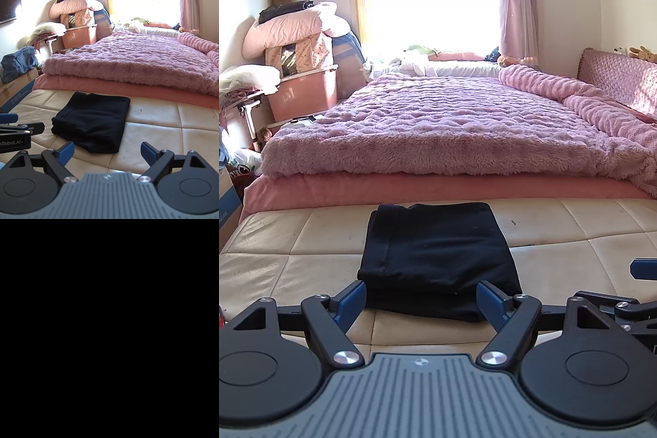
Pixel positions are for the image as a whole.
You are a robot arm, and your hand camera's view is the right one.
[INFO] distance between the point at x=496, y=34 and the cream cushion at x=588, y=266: 2579 mm
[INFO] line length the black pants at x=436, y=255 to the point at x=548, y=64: 2532 mm
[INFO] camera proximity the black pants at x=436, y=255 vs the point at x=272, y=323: the point at x=272, y=323
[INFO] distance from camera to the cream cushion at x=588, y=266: 387 mm
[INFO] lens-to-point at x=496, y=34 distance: 2008 mm
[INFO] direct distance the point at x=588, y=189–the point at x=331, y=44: 2019 mm
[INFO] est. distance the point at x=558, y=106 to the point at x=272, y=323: 1601 mm
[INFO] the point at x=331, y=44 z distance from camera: 1493 mm
